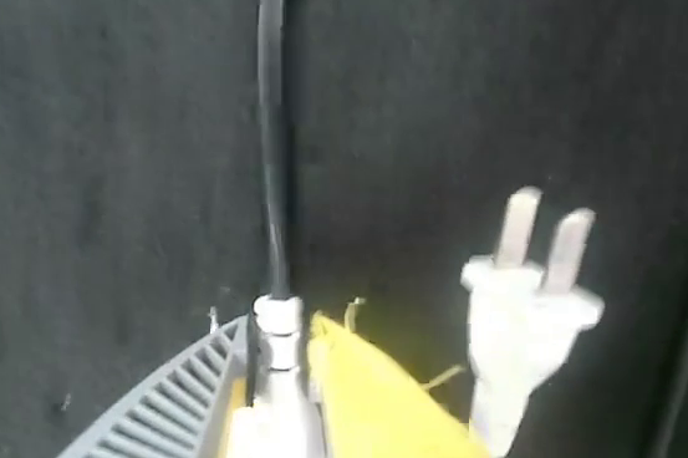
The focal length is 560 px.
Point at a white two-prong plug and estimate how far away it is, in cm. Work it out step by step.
Pixel: (530, 310)
Opposite edges: (462, 280), (569, 353)
Apparent size = √((569 − 462)² + (353 − 280)²) = 130 px
Real size ≈ 2.6 cm
Distance = focal length × real size / apparent size = 560 × 2.6 / 130 = 11.2 cm
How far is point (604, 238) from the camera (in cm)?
11.4
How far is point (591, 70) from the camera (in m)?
0.11
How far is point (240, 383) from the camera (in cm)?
11.3
